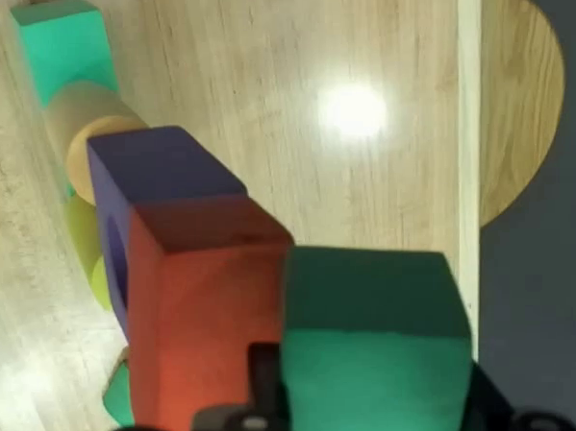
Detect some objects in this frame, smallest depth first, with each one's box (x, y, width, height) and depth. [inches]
- purple block: [88, 127, 158, 205], 9.1 in
- wooden cylinder: [44, 81, 103, 123], 11.2 in

